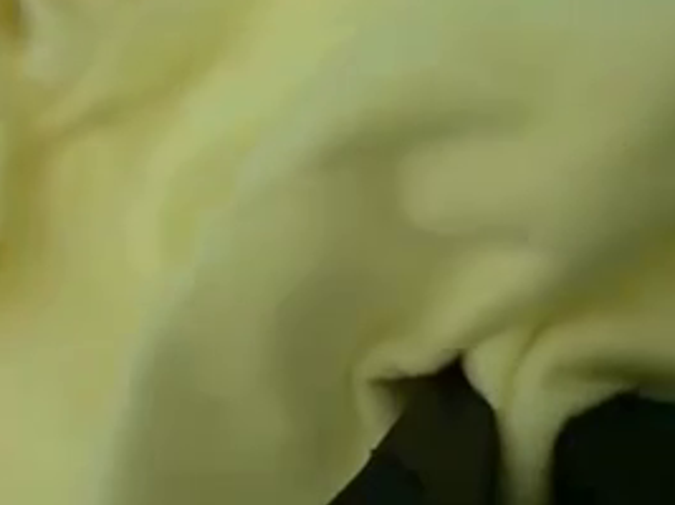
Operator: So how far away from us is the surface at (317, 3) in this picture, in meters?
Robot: 0.113 meters
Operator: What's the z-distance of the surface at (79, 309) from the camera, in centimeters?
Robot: 12.4 centimeters
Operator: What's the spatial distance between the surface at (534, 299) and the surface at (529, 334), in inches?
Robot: 0.2 inches
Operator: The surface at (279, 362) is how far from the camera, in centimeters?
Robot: 9.4 centimeters
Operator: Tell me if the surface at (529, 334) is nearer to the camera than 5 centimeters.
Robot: No
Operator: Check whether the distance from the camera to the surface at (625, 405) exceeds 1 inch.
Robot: Yes
